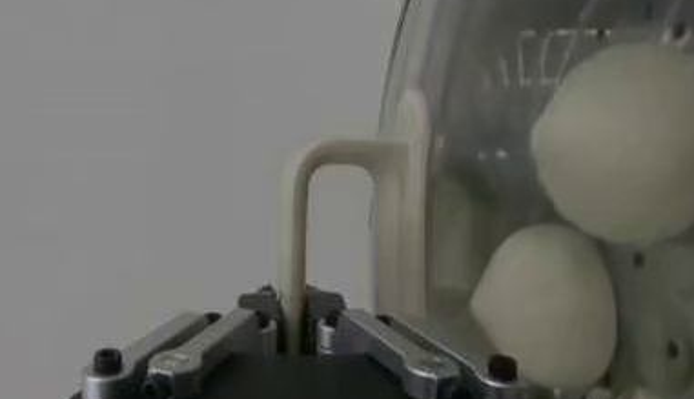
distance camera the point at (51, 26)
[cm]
About 45.4 centimetres
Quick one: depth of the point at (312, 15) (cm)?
About 48.6 centimetres
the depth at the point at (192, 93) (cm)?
About 47.1 centimetres
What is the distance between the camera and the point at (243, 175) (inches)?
About 18.9 inches
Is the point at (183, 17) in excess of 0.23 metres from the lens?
Yes
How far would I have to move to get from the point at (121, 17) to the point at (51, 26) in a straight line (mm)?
About 58 millimetres
